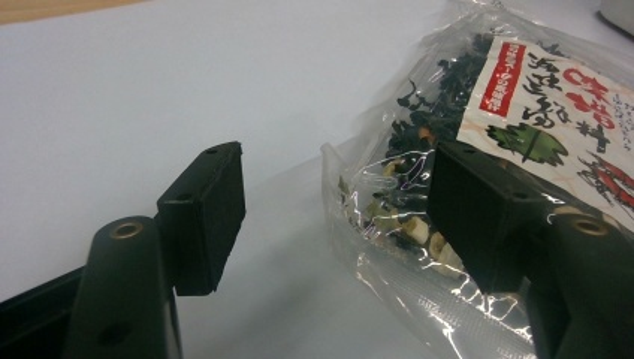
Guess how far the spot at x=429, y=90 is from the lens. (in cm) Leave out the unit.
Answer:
16.5
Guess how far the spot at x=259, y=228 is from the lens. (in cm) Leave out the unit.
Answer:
13.1
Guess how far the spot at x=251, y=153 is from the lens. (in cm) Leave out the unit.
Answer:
15.1
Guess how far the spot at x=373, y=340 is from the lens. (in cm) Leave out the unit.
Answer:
11.2
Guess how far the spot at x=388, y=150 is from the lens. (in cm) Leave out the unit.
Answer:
13.9
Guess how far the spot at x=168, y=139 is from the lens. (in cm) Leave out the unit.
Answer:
14.8
